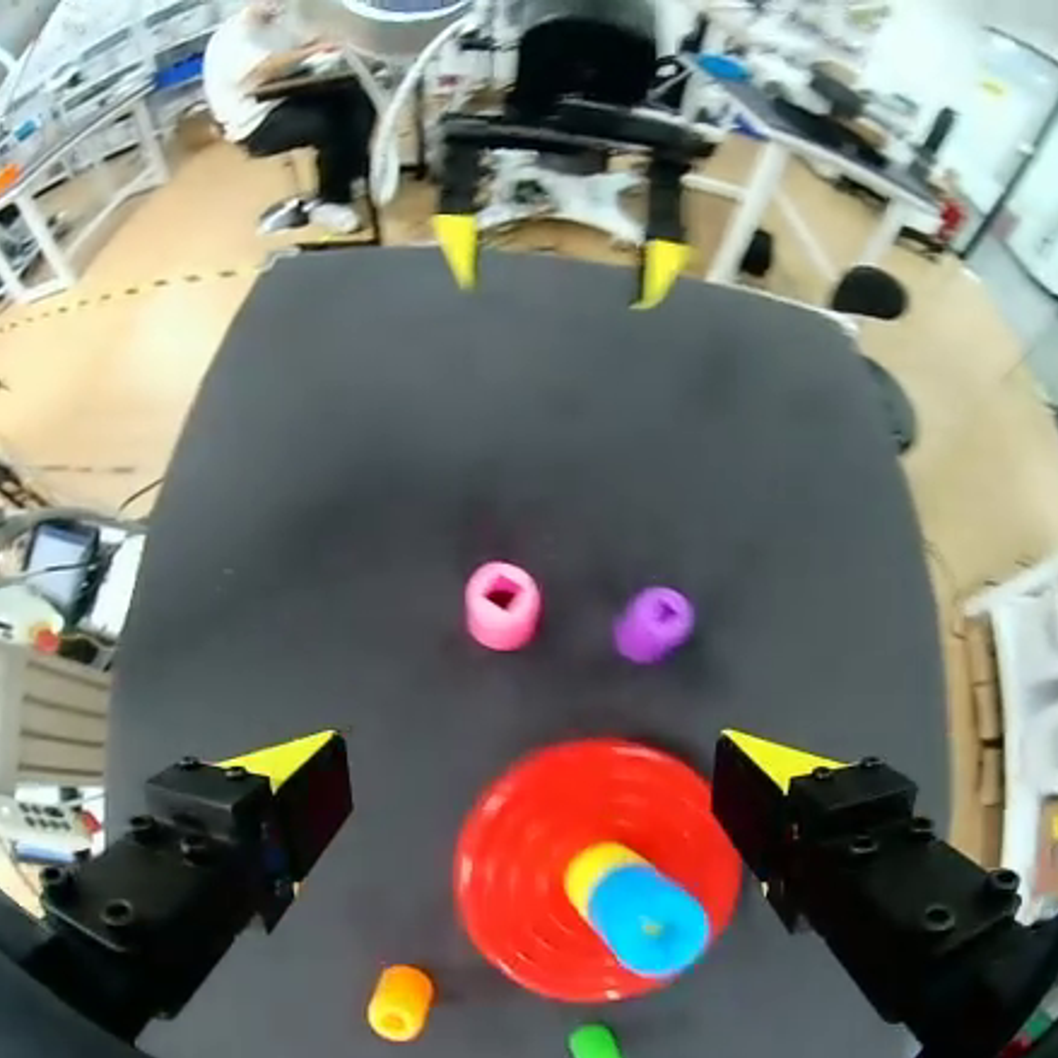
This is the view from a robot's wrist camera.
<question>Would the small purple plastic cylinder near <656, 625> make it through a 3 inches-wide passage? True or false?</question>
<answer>True</answer>
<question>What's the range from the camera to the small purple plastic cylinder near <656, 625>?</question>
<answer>10.9 inches</answer>
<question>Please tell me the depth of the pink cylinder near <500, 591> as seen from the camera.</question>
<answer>11.1 inches</answer>
